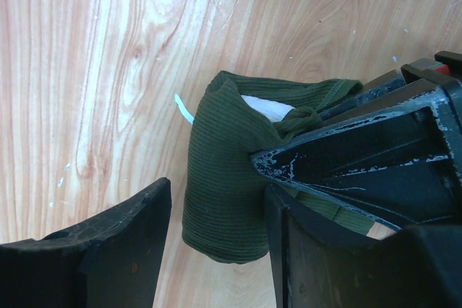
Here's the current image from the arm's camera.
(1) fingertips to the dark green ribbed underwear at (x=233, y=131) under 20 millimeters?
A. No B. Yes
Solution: A
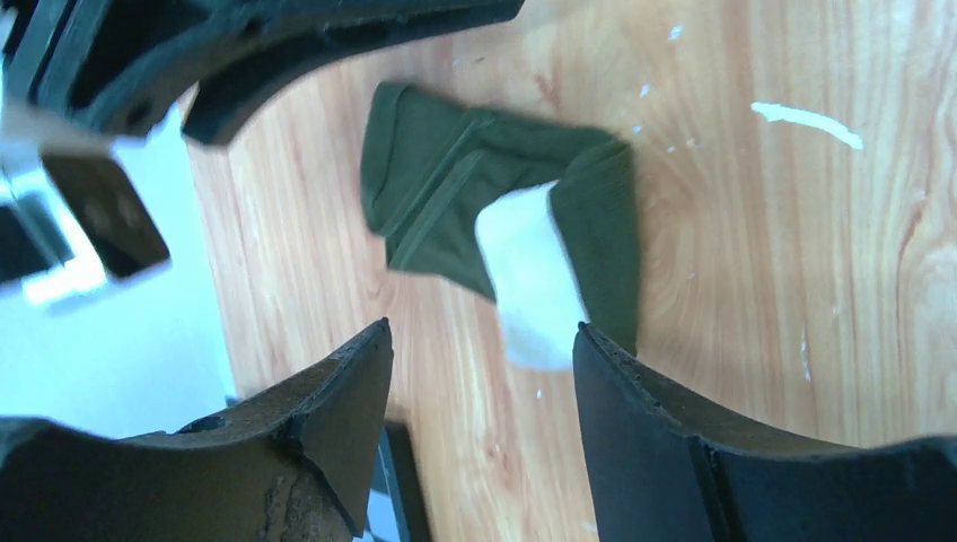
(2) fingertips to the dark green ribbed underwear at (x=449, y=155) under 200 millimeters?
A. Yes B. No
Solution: A
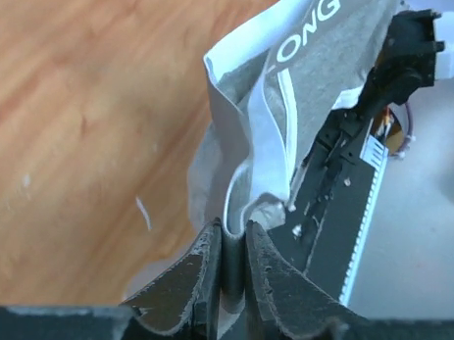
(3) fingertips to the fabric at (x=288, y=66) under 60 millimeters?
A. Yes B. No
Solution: B
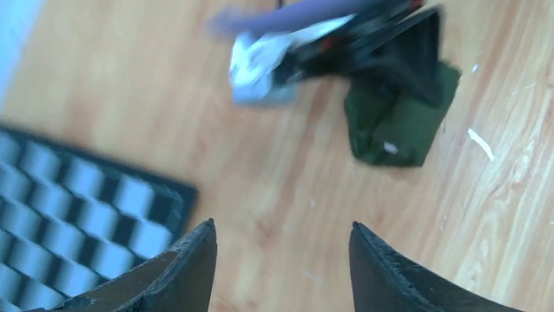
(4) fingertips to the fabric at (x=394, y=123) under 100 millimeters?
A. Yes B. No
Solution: B
